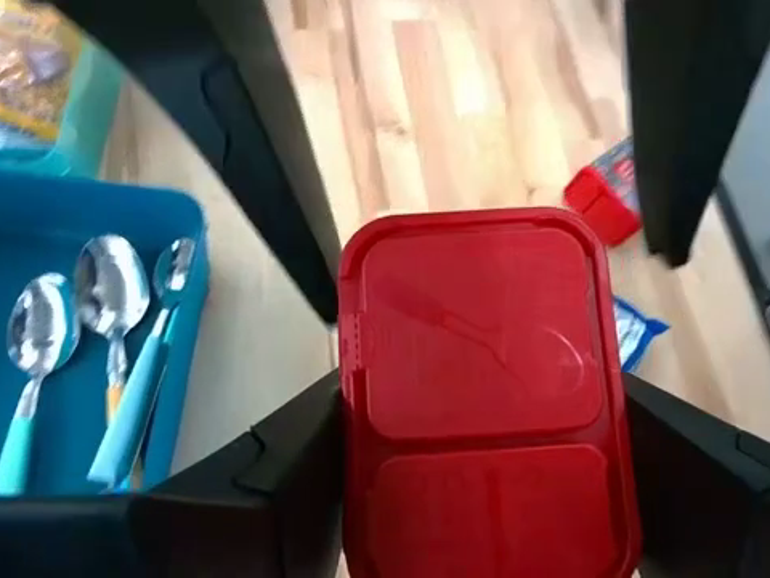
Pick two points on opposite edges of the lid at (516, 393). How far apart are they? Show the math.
Physical size: about 4.5 cm
Edges: (344, 398), (625, 391)
Apparent size = sqrt((625 - 344)^2 + (398 - 391)^2) = 281 px
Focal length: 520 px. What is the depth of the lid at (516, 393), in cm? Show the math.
Distance from the camera = focal length * physical size / apparent size = 520 * 4.5 / 281 = 8.3 cm
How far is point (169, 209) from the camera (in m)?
0.318
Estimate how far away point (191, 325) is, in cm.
32.4
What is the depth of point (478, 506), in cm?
7.7
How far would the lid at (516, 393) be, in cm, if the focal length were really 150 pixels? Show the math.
Distance from the camera = focal length * physical size / apparent size = 150 * 4.5 / 281 = 2.4 cm
